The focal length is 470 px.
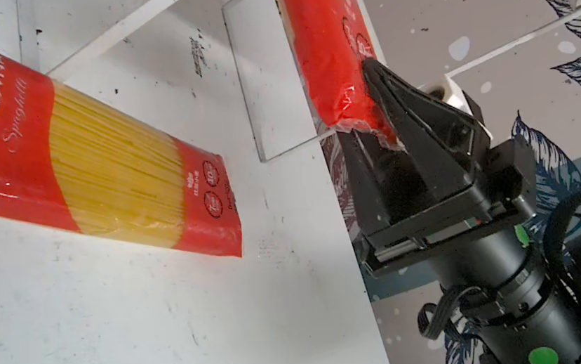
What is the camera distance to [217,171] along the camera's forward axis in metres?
0.39

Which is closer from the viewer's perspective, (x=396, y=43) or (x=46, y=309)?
(x=46, y=309)

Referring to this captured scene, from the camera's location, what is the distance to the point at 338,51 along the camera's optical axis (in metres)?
0.22

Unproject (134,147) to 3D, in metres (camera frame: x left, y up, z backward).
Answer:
(0.105, 0.022, -0.310)

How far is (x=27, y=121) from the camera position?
0.24m

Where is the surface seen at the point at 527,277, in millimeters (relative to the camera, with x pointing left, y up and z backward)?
(-127, -47, -270)

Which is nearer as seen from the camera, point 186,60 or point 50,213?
point 50,213

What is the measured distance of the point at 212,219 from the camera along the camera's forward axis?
36.5 cm

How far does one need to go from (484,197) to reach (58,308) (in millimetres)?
230

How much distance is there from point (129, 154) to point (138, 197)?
2.8cm

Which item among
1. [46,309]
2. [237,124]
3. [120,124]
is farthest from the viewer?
[237,124]

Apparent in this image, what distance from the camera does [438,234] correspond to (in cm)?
25.9

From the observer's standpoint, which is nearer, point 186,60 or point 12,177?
point 12,177

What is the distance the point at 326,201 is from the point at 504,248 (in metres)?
0.41

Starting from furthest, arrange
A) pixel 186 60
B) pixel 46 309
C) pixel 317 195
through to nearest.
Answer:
pixel 317 195 → pixel 186 60 → pixel 46 309

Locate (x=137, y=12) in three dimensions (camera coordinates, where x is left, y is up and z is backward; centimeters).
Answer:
(8.2, 8.6, -24.4)

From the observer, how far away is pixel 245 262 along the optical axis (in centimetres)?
43.5

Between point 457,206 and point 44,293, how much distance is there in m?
0.22

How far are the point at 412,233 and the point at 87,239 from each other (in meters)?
0.19

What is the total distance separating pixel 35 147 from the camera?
0.24 meters

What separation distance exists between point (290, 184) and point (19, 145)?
374 mm

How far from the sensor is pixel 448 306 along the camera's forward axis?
0.945 feet

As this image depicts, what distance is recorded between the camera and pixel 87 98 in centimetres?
28.7
